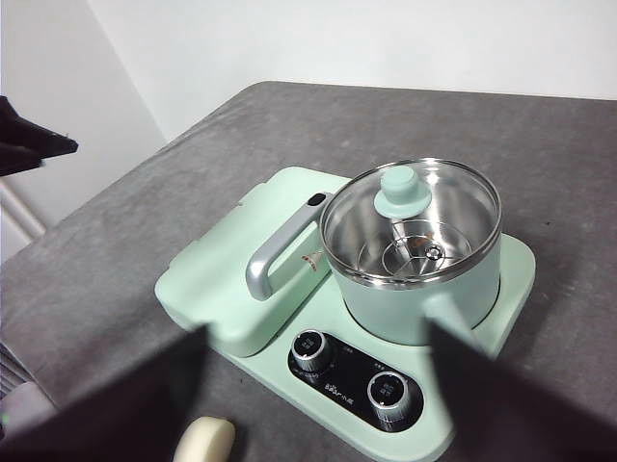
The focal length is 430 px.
Operator: If the image were flipped so that up becomes down, which side of the plain bun at (204, 441) would the steamer at (415, 250) be on, right or left? Format: JSON
Robot: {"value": "right"}
Operator: Relative to the steamer at (415, 250), is a leftward gripper move in the camera view a move toward or away from it? Format: JSON
Robot: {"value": "away from"}
Operator: Should a hand pushing the plain bun at (204, 441) toward the gripper rest on its right side, camera's view? Format: JSON
Robot: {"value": "no"}
